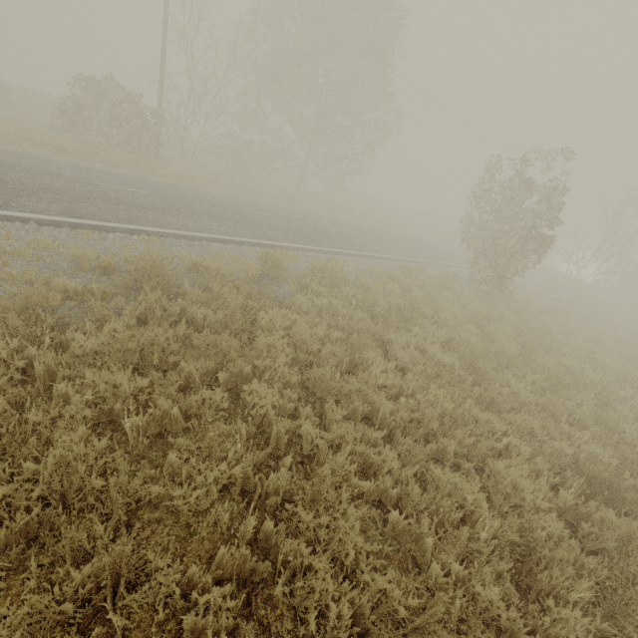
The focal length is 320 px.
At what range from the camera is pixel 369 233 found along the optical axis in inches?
732

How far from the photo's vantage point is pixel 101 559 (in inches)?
81.4

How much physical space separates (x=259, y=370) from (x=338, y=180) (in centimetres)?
2615

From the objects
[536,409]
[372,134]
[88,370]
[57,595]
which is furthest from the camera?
[372,134]

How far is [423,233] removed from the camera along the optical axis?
1208 inches

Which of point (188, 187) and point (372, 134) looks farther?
point (372, 134)

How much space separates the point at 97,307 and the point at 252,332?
2351mm

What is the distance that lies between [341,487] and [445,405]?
216 centimetres

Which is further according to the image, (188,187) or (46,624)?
(188,187)

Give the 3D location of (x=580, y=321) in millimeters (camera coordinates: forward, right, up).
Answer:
(14172, 11625, -111)

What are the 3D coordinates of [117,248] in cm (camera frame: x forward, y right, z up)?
(689, -436, 152)

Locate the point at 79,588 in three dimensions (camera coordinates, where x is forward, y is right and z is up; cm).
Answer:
(197, -148, -167)

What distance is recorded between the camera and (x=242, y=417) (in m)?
4.07

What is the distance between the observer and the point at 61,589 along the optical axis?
78.9 inches

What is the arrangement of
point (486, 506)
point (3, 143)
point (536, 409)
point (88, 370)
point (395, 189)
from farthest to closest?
point (395, 189)
point (3, 143)
point (536, 409)
point (486, 506)
point (88, 370)

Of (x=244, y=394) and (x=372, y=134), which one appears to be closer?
(x=244, y=394)

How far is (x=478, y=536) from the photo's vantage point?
3.43 metres

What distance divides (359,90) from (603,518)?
24.6 metres

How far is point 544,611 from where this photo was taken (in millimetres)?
3086

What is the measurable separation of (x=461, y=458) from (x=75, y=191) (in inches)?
430

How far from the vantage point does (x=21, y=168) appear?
8836 millimetres
